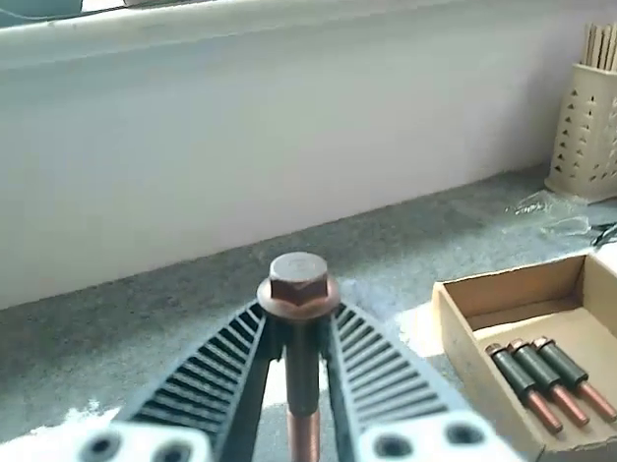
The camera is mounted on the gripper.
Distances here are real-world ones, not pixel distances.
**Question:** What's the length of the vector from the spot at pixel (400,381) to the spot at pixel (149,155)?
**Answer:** roughly 41.1 cm

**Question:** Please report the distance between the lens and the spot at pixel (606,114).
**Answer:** roughly 50.6 cm

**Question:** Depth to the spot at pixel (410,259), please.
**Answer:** roughly 49.2 cm

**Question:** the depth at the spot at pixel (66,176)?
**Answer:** roughly 42.5 cm

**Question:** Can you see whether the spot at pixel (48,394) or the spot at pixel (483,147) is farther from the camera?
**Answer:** the spot at pixel (483,147)

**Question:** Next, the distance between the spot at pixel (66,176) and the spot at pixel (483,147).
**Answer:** roughly 50.7 cm

